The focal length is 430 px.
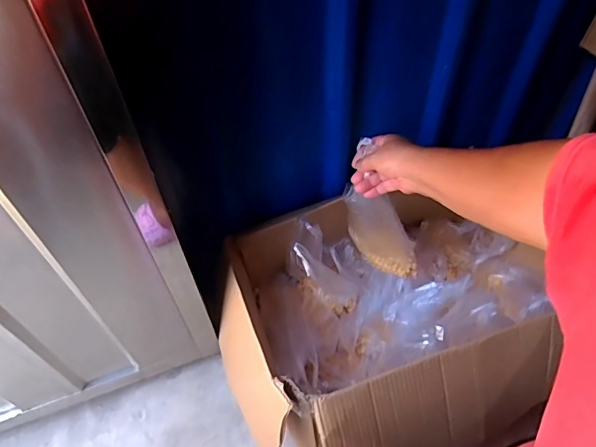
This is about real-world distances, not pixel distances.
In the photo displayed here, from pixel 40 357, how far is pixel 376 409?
19.10 inches

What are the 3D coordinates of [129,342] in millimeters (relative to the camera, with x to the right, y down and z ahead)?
(-268, 189, 678)

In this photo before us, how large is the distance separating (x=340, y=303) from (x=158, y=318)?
34.1 cm

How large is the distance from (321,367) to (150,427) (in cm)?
32.2

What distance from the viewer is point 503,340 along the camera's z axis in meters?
0.568

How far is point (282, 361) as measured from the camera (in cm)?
65.5

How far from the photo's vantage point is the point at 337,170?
0.757 metres

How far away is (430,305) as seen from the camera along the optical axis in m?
0.742

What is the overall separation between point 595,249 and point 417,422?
16.17 inches

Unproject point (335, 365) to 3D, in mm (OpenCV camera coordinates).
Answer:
(66, 248, 747)

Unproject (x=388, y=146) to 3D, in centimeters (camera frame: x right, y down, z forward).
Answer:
(11.7, -9.9, 55.4)

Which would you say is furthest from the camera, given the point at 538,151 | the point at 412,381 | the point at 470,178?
the point at 412,381

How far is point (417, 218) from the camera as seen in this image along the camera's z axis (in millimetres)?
936

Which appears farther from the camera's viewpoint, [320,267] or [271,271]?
[271,271]

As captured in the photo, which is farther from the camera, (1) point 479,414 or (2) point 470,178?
(1) point 479,414

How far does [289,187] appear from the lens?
75.7cm

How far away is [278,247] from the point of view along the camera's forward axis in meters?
0.774

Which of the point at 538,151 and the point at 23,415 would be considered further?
the point at 23,415

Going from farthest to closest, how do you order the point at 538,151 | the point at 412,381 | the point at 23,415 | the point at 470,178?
the point at 23,415
the point at 412,381
the point at 470,178
the point at 538,151

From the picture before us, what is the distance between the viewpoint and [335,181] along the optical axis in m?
0.770

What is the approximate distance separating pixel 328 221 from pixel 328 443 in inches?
18.85

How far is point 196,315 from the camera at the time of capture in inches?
27.25

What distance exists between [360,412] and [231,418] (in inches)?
12.94
